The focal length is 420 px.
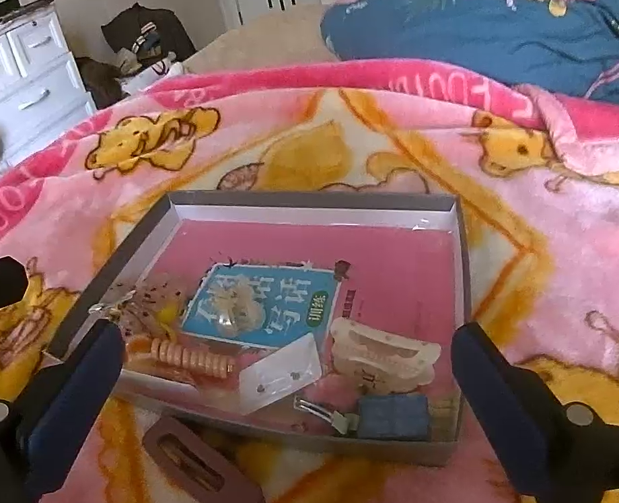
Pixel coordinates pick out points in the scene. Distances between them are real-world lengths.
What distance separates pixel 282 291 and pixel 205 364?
0.09 metres

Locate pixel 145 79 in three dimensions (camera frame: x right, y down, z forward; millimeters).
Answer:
(-735, -765, 1635)

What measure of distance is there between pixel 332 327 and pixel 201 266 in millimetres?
163

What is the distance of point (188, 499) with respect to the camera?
220mm

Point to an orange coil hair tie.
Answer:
(184,359)

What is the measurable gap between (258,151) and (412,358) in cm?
38.1

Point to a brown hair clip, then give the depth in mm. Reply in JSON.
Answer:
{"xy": [204, 467], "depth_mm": 222}

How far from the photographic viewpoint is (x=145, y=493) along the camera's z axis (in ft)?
0.73

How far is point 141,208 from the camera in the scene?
0.48 meters

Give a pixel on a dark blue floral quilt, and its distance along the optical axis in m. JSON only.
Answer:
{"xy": [560, 19], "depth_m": 0.428}

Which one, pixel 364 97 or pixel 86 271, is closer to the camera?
pixel 86 271

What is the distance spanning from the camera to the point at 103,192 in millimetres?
519

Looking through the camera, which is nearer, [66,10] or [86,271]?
[86,271]

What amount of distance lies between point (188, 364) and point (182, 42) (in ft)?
7.24

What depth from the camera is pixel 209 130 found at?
613mm

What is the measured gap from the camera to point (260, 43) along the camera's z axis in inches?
43.76

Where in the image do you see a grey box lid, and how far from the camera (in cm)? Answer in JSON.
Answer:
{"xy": [463, 282], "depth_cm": 28.9}

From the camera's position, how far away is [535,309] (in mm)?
286

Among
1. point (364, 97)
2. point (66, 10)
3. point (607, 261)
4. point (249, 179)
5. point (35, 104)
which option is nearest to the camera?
point (607, 261)

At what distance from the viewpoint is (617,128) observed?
1.283ft

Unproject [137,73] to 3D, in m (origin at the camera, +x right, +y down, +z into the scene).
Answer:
(-0.774, -0.792, 1.624)

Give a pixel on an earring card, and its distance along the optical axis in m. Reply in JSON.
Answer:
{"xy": [284, 370], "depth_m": 0.262}

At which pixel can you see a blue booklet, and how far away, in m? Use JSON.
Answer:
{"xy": [291, 309], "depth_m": 0.329}
